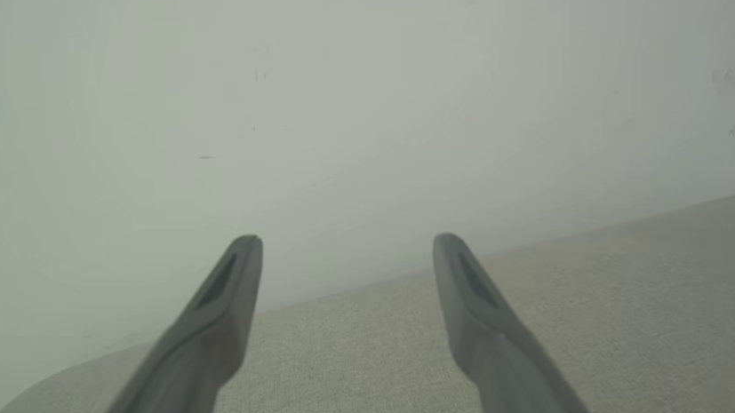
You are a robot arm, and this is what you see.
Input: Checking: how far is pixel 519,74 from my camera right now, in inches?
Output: 25.2
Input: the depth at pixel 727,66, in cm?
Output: 68.6
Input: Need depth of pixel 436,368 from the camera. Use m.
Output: 0.336
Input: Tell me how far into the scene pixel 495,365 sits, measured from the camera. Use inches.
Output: 2.8
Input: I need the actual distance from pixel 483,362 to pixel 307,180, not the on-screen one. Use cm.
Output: 58.0
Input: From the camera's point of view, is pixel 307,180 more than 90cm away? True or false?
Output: False.
